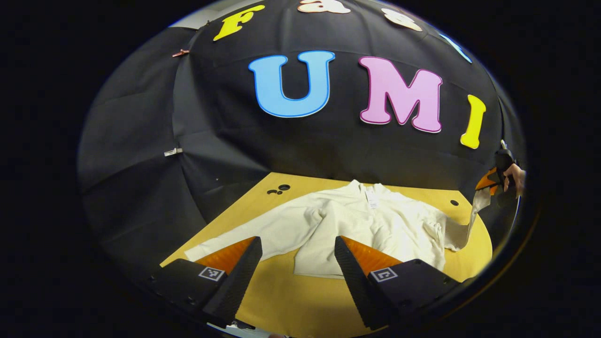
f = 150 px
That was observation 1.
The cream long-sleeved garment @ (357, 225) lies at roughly 41 centimetres from the camera.
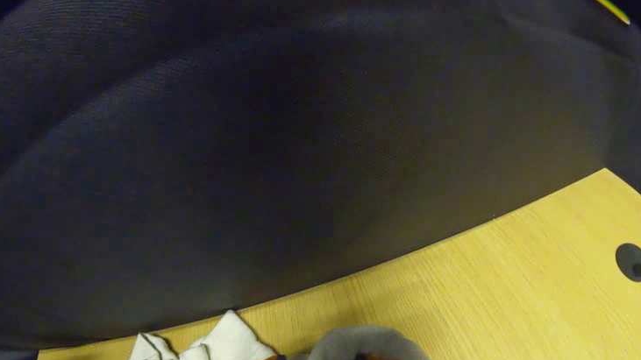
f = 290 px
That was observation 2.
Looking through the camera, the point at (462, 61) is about 11 centimetres away.
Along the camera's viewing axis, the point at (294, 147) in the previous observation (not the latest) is 63 centimetres out.
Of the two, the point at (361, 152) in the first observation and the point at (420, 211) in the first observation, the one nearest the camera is the point at (420, 211) in the first observation.
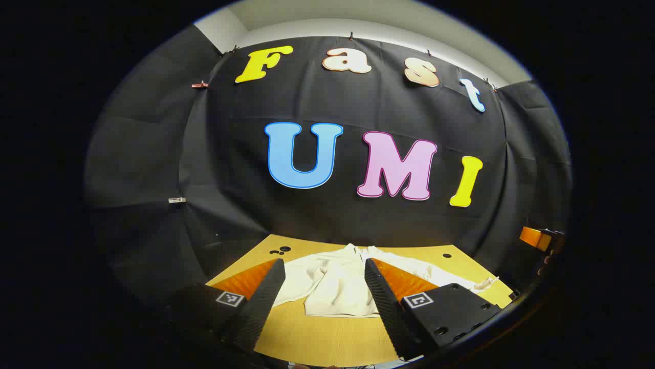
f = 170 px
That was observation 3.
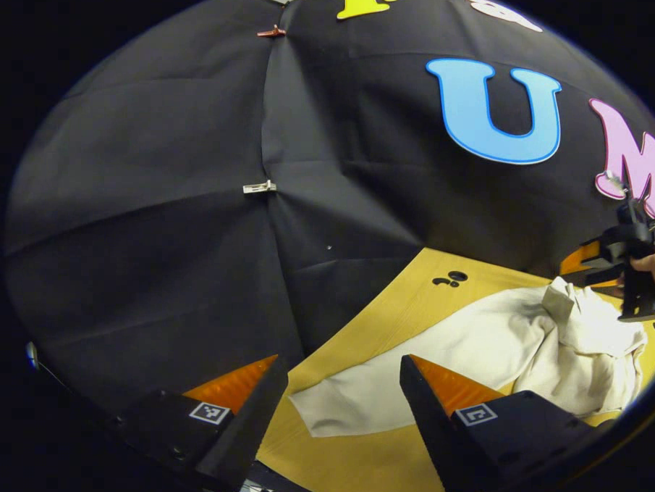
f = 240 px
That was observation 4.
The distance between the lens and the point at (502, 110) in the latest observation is 31 centimetres.
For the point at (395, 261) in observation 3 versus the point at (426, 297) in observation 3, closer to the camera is the point at (426, 297) in observation 3.
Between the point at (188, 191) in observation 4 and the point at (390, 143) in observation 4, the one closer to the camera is the point at (188, 191) in observation 4.
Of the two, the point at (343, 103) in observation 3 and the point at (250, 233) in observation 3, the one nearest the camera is the point at (343, 103) in observation 3.
